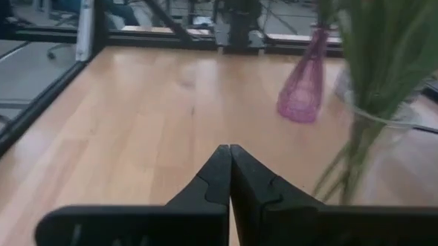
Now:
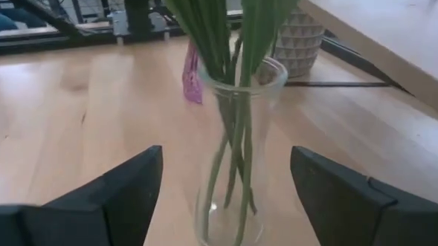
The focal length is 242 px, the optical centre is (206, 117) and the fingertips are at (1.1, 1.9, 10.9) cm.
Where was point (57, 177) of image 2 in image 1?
[176, 154]
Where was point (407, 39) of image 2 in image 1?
out of view
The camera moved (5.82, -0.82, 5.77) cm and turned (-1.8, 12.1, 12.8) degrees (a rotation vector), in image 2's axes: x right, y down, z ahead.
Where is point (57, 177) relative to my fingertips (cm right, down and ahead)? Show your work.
Same point in image 1: (176, 154)
Lens distortion: small
Without the rotation = (176, 154) rotated by (1.8, -12.1, -12.8) degrees = (131, 160)
Disparity in x = 131 - 57 = 74 px
Pixels from centre = 131 - 206 = -75 px
Depth = (focal length * move right - pixels from centre * move ahead) / disparity = (242 * 5.82 - (-75) * 5.77) / 74 = (1408.44 - (-432.75)) / 74 = 1841.19 / 74 = 24.9 cm
Right of the camera ~ -15.5 cm
Down from the camera ~ 6.3 cm
Offset = (right, down, depth) - fingertips = (-15.5, 6.3, 24.9) - (1.1, 1.9, 10.9) = (-16.6, 4.4, 14.0) cm
Is that point where the fingertips would close? no
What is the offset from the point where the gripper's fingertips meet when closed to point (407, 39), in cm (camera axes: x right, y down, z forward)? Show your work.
Same point in image 1: out of view, so can't triangulate
Depth by eye ~ 14.1 cm
Right of the camera ~ 11.9 cm
Down from the camera ~ -4.6 cm
Offset = (right, down, depth) - fingertips = (11.9, -4.6, 14.1) - (1.1, 1.9, 10.9) = (10.8, -6.5, 3.2) cm
Is that point where the fingertips would close? no
